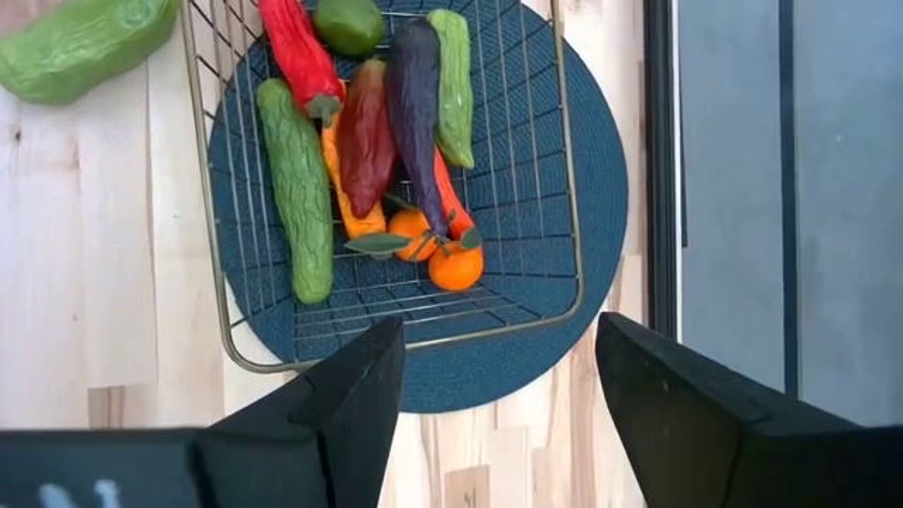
In this gripper-camera view, which is farther from the fingertips: the green fruit near x=289, y=131 or the cucumber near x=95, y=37?
The cucumber

Using the cucumber as the anchor, say whether the basket near x=522, y=288 is right or left of it in the image.
Right

Going by the photo, to move the red pepper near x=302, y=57 to where the basket near x=522, y=288 is, would you go right or left?
Right

Is moving left what the eggplant must do to come in line with the stationary gripper? Return a boolean.
False

To reach where the basket near x=522, y=288 sits, must the cucumber move closer to the camera or farther from the camera?
Farther

Compared with the basket near x=522, y=288, is the green fruit near x=289, y=131 down or up in the picture?
Up

Which vertical direction in the frame gets the eggplant over to the basket near x=522, y=288?
Down

